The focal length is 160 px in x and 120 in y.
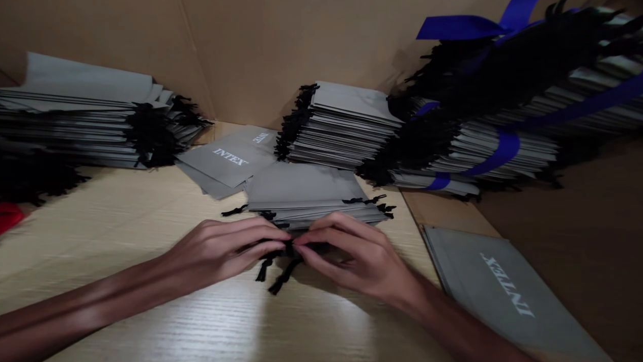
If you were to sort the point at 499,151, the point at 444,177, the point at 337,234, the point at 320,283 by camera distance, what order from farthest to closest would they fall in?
1. the point at 444,177
2. the point at 499,151
3. the point at 320,283
4. the point at 337,234

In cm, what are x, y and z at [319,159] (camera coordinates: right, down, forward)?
(-0.5, -6.4, 36.1)

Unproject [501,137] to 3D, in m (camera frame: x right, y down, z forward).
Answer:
(0.263, -0.085, 0.262)

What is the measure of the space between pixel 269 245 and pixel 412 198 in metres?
0.335

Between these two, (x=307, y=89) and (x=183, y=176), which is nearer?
(x=183, y=176)

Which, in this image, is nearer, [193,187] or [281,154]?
[193,187]

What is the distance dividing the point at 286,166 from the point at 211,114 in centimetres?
34.7

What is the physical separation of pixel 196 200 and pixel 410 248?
15.05 inches

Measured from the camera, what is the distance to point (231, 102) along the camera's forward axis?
42.4cm

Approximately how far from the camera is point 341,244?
164 millimetres

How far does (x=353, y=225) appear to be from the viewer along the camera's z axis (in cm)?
18.1

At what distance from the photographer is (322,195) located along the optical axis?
318 mm

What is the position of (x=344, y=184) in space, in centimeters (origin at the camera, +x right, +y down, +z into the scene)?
(4.8, 0.9, 35.9)

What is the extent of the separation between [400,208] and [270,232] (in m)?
0.285

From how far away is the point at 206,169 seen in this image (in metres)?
0.307

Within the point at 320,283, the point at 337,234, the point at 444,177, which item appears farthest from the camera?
the point at 444,177

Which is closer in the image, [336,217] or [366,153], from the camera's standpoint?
[336,217]

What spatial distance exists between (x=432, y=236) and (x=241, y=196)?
0.357 meters

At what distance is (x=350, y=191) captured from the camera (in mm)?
343

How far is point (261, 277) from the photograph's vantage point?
0.200m

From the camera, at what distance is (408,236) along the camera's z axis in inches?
12.07

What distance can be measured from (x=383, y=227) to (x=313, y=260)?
0.179 m

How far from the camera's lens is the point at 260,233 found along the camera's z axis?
168 mm
